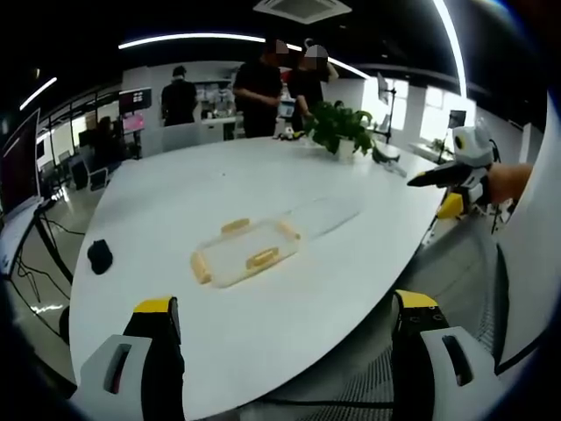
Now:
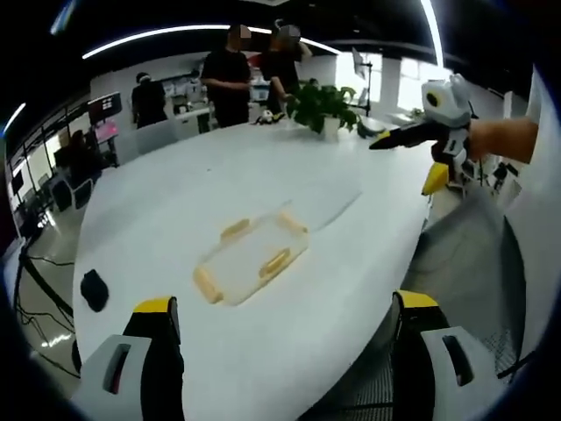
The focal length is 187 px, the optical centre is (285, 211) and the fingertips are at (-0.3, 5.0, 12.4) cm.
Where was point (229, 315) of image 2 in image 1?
[215, 296]
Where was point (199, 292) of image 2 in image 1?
[192, 272]
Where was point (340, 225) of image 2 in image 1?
[333, 238]
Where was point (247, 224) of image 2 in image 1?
[247, 223]
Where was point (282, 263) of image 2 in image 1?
[270, 260]
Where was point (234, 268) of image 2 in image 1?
[227, 258]
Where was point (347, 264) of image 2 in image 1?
[332, 271]
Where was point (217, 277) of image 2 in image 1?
[211, 262]
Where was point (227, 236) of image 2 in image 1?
[227, 231]
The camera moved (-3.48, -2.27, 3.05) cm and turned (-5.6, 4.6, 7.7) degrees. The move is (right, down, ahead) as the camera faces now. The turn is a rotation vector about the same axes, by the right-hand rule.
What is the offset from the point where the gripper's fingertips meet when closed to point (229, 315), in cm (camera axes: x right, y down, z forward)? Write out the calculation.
Same point in image 1: (215, 296)
Lens distortion: too large to triangulate
Depth by eye ≈ 21.3 cm
Right of the camera ≈ -7.5 cm
Down from the camera ≈ 13.9 cm
From the fingertips = (right, down, depth) − fingertips = (-7.5, 13.9, 21.3) − (-0.3, 5.0, 12.4) = (-7.2, 8.9, 8.9) cm
Is that point where the fingertips would close? no
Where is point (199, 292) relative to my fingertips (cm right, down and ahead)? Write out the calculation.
Same point in image 1: (192, 272)
Lens distortion: significant, but it mostly cancels in the depth
Corrected for the turn = (192, 272) rotated by (5.6, -4.6, -7.7) degrees = (184, 267)
Shift in y = 267 − 292 = -25 px
Pixels from centre = 267 − 211 = 56 px
Depth = (focal length × move down − pixels from centre × move ahead) / shift = (187 × (-2.27) − 56 × 3.05) / (-25) = (-424.49 − 170.8) / (-25) = -595.29 / (-25) = 23.8 cm
Right of the camera ≈ -12.8 cm
Down from the camera ≈ 12.1 cm
From the fingertips = (right, down, depth) − fingertips = (-12.8, 12.1, 23.8) − (-0.3, 5.0, 12.4) = (-12.5, 7.1, 11.4) cm
Is that point where the fingertips would close? no
